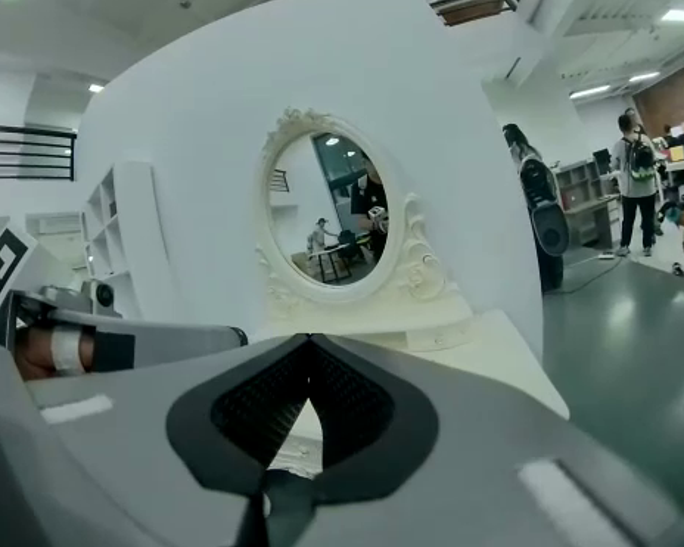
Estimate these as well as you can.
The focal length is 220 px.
1. Can you tell how far pixel (434,276) is from the camera?
(A) 66 cm
(B) 133 cm
(A)
2. Which sits further from the lens, pixel (185,239) or pixel (413,143)?
(A) pixel (185,239)
(B) pixel (413,143)
(A)
3. What's the camera's distance to pixel (224,39)?
(A) 63 cm
(B) 38 cm
(C) 178 cm
(D) 106 cm
(A)
